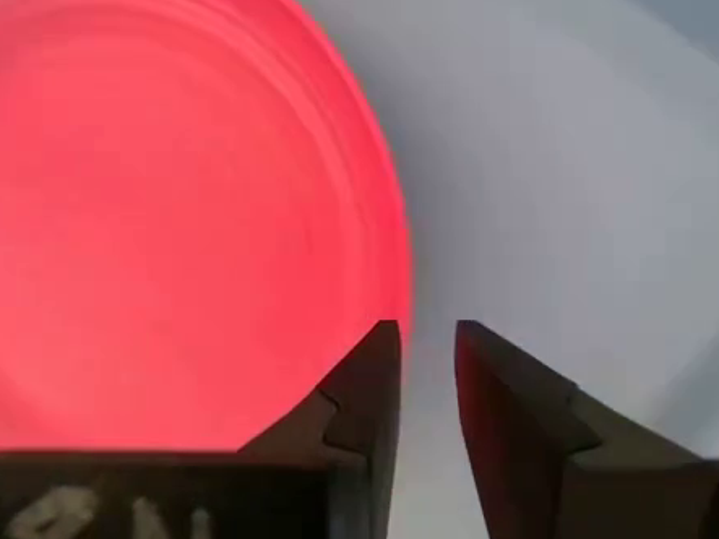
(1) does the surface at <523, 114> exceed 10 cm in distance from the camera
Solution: yes
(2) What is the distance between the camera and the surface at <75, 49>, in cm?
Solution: 21.8 cm
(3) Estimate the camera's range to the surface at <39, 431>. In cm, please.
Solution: 24.3 cm
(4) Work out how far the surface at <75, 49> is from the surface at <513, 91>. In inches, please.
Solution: 7.1 in
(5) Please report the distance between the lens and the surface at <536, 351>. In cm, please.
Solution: 22.7 cm
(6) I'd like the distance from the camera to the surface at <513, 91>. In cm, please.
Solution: 20.9 cm
